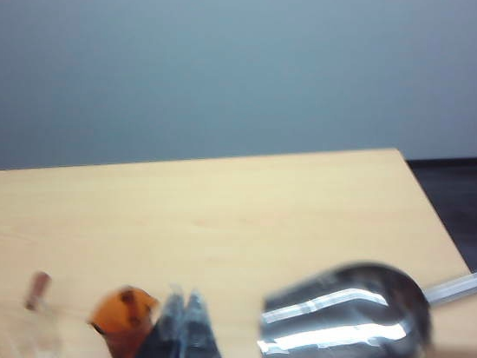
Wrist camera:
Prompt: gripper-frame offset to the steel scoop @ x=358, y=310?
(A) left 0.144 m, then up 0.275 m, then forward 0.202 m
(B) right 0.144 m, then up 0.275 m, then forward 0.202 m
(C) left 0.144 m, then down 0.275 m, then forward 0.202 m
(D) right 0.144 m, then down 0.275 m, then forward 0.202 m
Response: (D) right 0.144 m, then down 0.275 m, then forward 0.202 m

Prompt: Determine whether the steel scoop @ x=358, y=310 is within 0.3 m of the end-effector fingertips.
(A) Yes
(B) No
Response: (B) No

